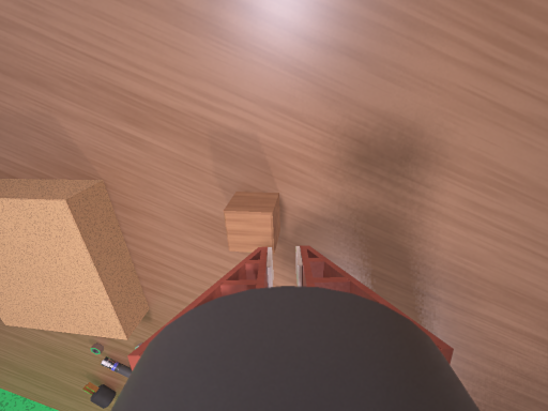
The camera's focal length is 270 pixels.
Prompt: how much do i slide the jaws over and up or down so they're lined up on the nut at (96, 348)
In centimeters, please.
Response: Slide 23.2 centimeters left and 21.5 centimeters down.

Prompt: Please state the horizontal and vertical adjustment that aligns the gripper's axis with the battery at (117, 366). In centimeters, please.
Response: Move the gripper 21.3 centimeters left and 24.6 centimeters down.

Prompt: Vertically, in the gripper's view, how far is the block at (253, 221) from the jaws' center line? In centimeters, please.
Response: Offset is 0.1 centimeters up.

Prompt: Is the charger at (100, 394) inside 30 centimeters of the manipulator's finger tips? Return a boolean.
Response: False

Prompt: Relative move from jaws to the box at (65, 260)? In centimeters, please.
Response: That's 18.0 centimeters left, 4.6 centimeters down and 7.1 centimeters forward.

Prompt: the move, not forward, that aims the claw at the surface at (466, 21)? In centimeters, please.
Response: Just 9.8 centimeters right and 11.7 centimeters up.

